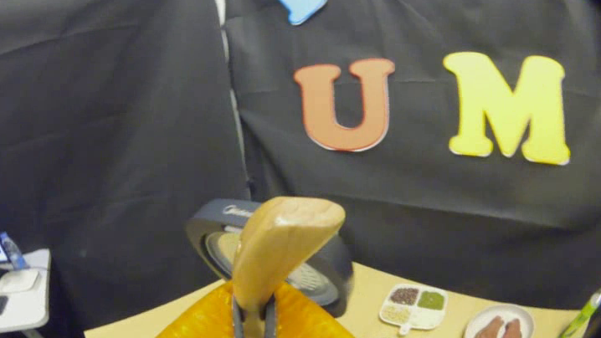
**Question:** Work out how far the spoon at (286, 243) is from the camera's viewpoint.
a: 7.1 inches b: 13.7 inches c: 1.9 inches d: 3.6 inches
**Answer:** d: 3.6 inches

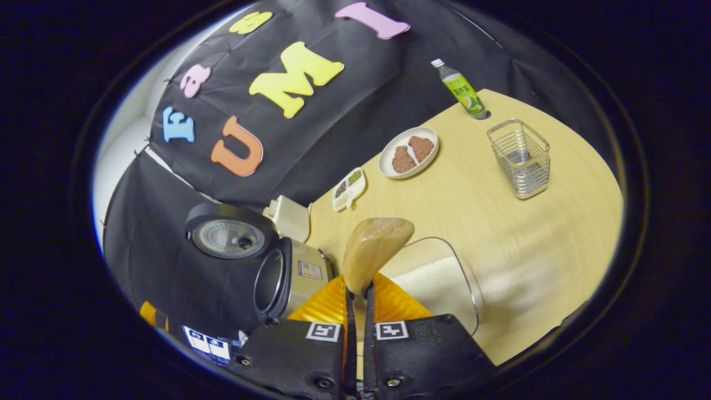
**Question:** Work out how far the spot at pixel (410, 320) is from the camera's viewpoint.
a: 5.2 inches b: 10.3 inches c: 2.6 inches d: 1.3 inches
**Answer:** c: 2.6 inches

